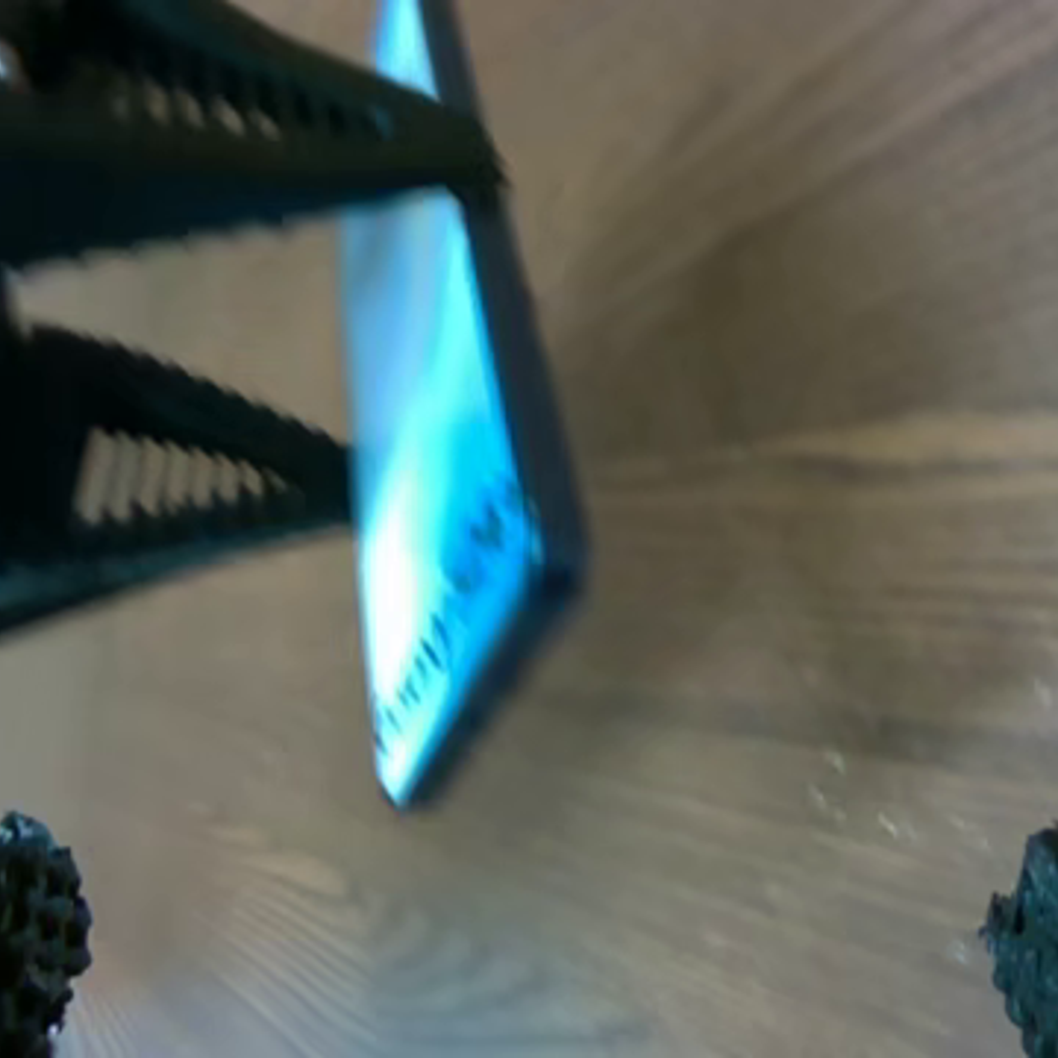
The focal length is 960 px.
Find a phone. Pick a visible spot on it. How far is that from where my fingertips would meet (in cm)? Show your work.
Where the fingertips would meet: pixel (553, 874), depth ≈ 9.5 cm
Phone: pixel (468, 515), depth ≈ 12.4 cm
Forward = object depth − fingertip depth = 12.4 − 9.5 = 2.9 cm
Right of the fingertips ≈ -1.1 cm
Down from the fingertips ≈ -3.6 cm
Distance = √(forward² + right² + down²) = √(2.9² + (-1.1)² + (-3.6)²) = 4.8 cm
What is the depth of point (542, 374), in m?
0.122
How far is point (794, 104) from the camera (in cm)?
27.9
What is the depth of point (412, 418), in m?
0.153
